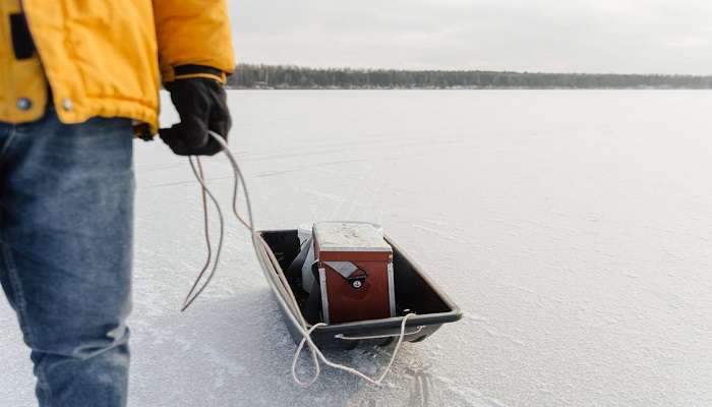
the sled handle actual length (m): 0.23
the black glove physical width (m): 0.11
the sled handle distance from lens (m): 1.91
